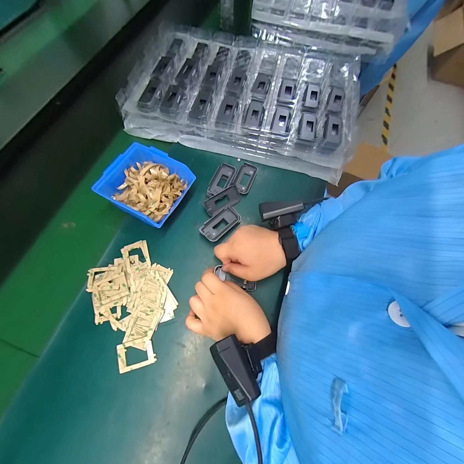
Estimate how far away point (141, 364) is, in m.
0.307
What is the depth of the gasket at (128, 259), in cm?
35.8
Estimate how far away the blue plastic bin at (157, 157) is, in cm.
37.6
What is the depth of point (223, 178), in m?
0.406
